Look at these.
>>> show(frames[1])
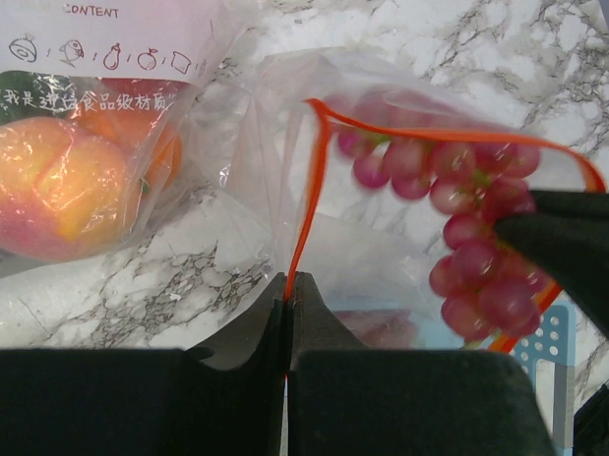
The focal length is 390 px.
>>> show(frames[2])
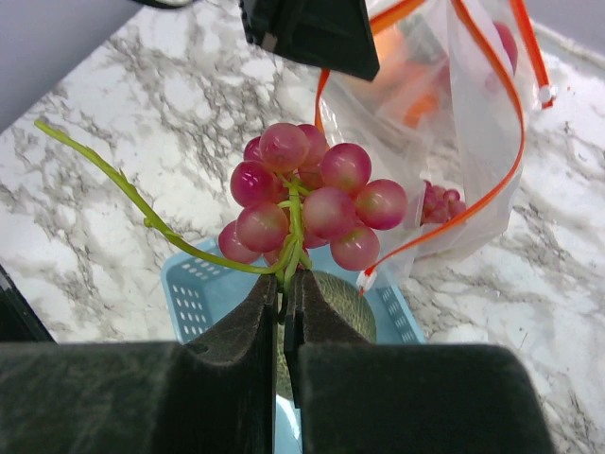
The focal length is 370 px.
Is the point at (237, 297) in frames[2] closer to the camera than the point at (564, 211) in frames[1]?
no
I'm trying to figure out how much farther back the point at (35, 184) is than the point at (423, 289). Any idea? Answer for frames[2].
~132 millimetres
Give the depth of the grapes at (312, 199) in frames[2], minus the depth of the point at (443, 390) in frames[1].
110 millimetres
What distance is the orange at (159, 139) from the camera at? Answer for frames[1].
~238 millimetres
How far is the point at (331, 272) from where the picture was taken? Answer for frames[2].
~420 millimetres
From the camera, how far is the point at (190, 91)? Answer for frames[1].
~225 millimetres
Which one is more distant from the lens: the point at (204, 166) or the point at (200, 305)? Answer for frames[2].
the point at (204, 166)
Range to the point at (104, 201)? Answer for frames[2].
~518 millimetres
